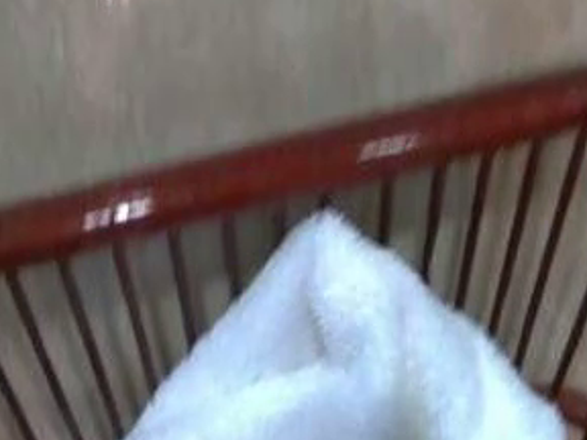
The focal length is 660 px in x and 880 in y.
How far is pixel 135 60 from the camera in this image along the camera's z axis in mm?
188

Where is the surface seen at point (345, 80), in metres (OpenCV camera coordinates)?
(0.015, -0.031, 0.207)

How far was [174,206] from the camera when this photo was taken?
203 mm

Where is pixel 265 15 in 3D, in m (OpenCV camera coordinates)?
(-0.008, -0.043, 0.189)

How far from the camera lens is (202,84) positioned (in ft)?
0.648

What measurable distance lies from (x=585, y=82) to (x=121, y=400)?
0.189m

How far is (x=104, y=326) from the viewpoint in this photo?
0.243 m

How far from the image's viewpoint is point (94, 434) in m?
0.274

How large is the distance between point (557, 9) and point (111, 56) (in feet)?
0.432

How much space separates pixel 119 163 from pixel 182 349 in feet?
0.245

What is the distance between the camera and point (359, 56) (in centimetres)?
20.3

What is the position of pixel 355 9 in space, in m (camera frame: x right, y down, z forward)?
(0.017, -0.045, 0.195)

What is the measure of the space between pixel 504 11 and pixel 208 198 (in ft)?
0.316

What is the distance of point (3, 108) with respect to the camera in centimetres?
18.7

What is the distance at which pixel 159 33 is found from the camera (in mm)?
185

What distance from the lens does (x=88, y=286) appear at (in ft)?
0.761

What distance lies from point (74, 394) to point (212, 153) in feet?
0.342

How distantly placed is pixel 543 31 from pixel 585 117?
24 mm
